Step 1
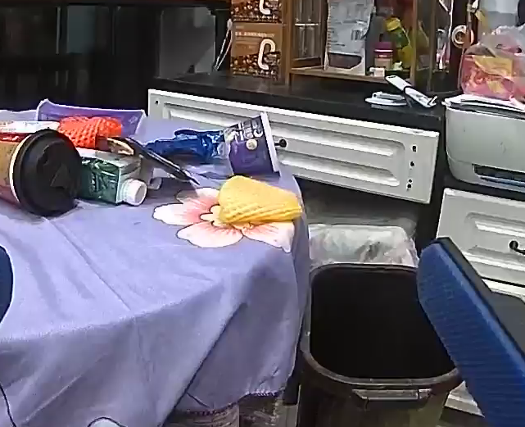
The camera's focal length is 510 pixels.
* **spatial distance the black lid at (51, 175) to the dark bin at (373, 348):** 61 cm
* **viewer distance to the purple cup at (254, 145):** 63 cm
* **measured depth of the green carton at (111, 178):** 52 cm
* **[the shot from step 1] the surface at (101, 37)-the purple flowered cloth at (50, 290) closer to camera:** the purple flowered cloth at (50, 290)
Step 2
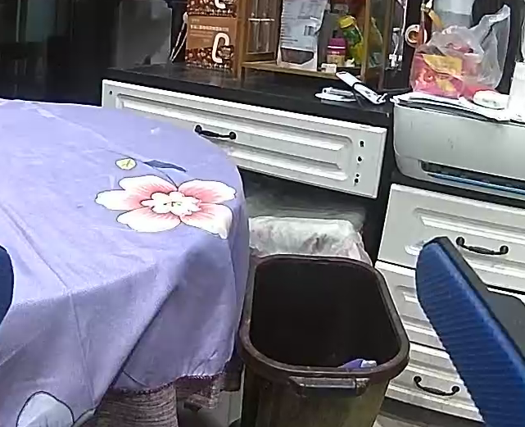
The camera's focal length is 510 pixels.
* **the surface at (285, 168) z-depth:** 111 cm
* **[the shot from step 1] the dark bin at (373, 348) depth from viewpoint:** 84 cm
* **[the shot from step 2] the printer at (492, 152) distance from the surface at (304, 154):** 40 cm
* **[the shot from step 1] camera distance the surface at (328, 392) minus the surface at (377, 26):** -64 cm
